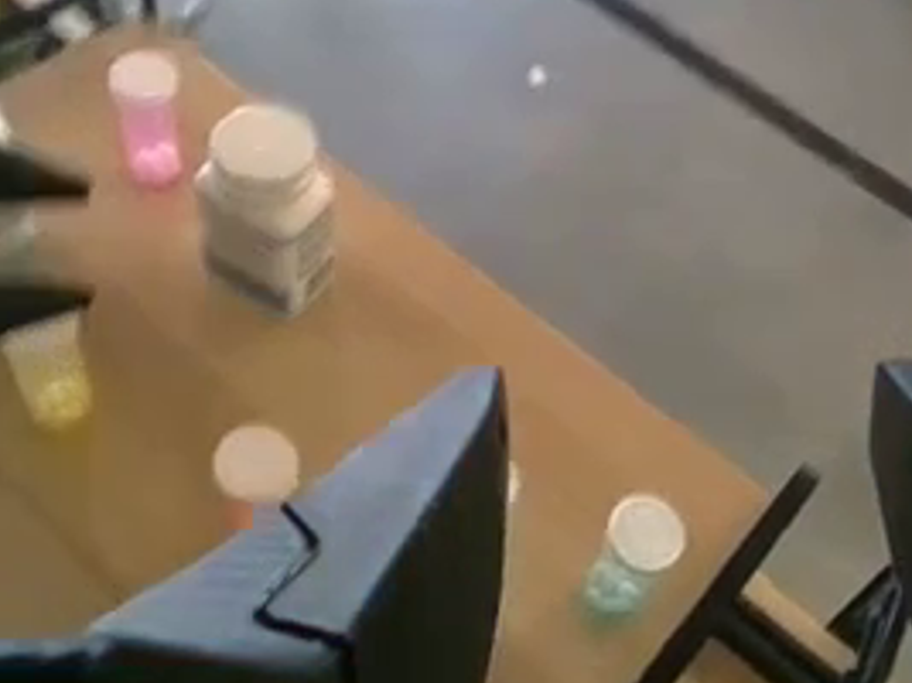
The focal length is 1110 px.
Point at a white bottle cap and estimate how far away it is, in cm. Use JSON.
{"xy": [264, 134], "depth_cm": 42.6}
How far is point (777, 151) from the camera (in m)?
2.090
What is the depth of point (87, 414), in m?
0.426
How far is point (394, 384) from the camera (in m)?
0.463
